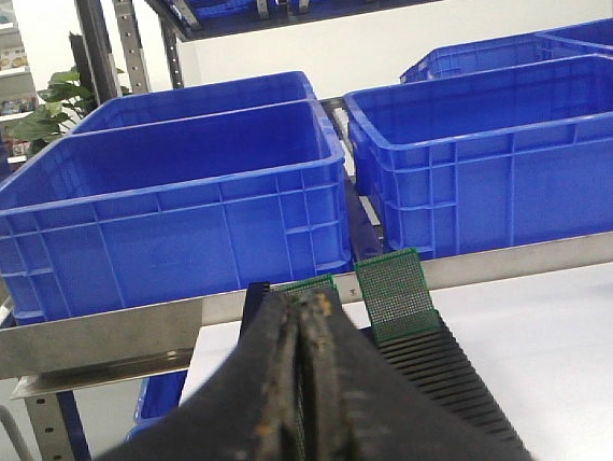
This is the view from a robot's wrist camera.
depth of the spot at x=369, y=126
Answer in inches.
I'd estimate 26.3 in.

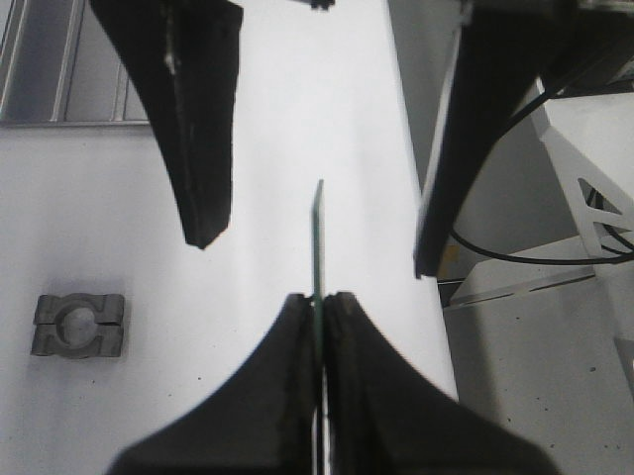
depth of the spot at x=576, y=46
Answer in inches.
I'd estimate 14.9 in.

